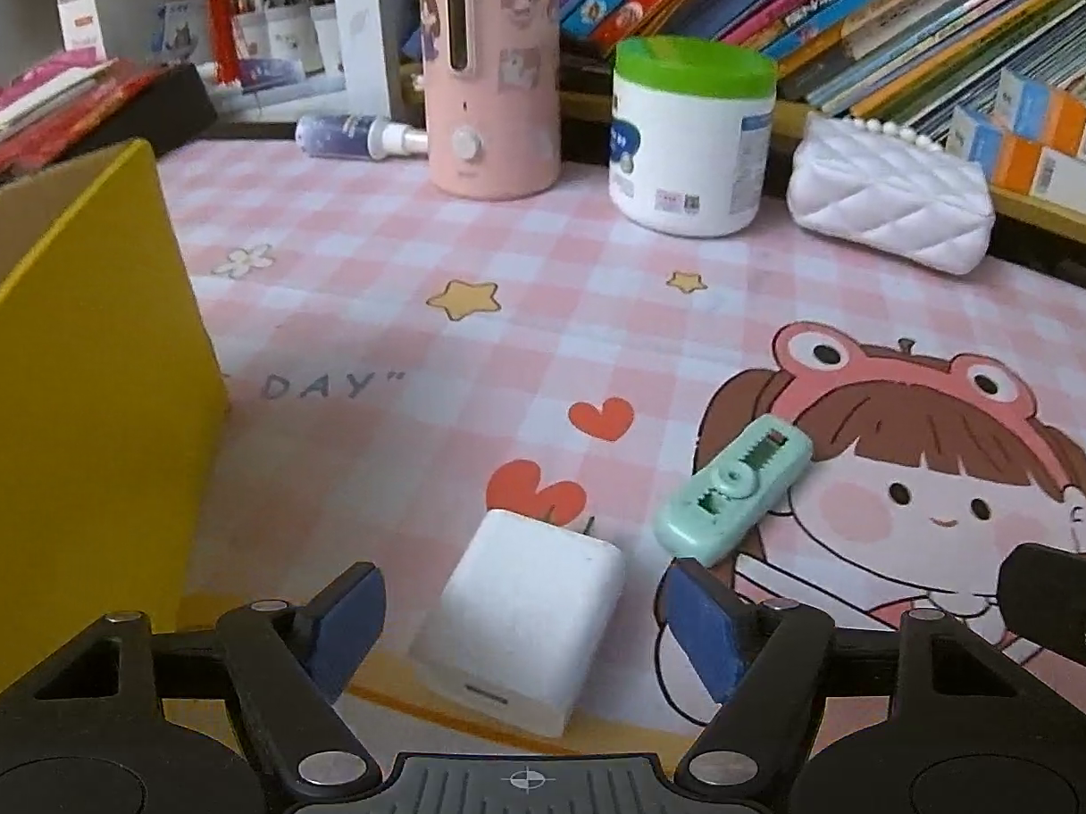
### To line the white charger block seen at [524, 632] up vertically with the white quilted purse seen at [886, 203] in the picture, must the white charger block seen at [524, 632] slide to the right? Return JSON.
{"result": "yes"}

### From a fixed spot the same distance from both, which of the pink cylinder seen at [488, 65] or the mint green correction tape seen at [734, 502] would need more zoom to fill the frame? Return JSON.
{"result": "the mint green correction tape"}

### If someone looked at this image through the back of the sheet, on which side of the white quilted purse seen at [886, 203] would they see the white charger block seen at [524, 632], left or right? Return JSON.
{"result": "right"}

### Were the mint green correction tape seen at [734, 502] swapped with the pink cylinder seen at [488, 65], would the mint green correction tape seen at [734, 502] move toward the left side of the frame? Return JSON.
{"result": "yes"}

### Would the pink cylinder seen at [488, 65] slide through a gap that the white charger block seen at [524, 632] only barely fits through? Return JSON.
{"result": "no"}

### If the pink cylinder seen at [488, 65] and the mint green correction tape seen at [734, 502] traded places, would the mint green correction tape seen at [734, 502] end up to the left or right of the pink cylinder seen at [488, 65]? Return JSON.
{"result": "left"}

